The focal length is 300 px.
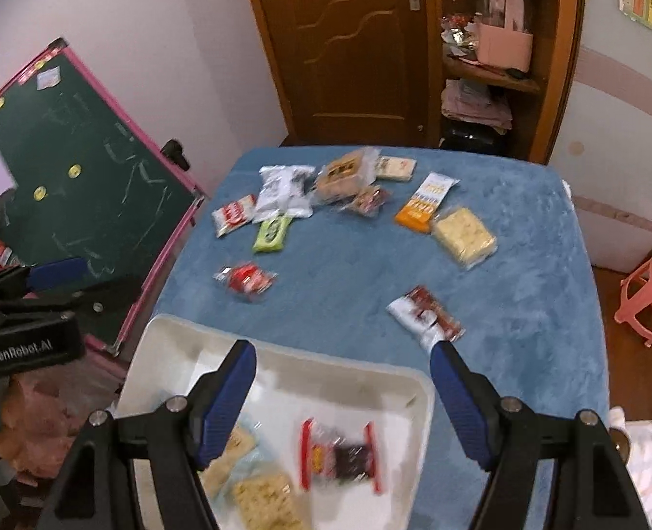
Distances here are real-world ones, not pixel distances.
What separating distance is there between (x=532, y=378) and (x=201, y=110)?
1344mm

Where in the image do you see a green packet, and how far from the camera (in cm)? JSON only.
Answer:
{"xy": [272, 233], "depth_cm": 43.7}

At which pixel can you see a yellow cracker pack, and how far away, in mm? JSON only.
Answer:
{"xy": [463, 235], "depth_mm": 355}

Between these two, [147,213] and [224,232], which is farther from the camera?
[147,213]

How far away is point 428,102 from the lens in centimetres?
129.5

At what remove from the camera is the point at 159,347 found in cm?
31.4

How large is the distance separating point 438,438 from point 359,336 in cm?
15.1

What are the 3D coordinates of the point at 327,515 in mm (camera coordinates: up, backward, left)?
(-262, -226, 3)

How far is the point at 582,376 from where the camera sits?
0.779ft

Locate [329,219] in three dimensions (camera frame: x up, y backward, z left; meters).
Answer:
(0.070, -0.450, -0.005)

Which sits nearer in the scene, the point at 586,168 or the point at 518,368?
the point at 518,368

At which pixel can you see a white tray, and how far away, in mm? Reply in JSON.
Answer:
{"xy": [289, 368], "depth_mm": 305}

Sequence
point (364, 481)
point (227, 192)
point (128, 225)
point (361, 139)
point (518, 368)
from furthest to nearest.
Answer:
1. point (361, 139)
2. point (128, 225)
3. point (227, 192)
4. point (518, 368)
5. point (364, 481)

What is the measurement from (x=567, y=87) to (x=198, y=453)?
0.96 m

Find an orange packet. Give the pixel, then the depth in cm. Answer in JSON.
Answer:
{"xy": [424, 204], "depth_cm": 40.9}

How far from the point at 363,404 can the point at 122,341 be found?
610mm

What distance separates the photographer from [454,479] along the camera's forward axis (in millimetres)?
224

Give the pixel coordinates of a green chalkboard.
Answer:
[81,189]

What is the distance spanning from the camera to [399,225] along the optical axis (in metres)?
0.42

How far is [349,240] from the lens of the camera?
1.375 feet

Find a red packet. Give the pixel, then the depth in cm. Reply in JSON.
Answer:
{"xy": [246, 279], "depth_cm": 38.5}

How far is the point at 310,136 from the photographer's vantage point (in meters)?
1.73

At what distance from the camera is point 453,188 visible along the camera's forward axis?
440mm
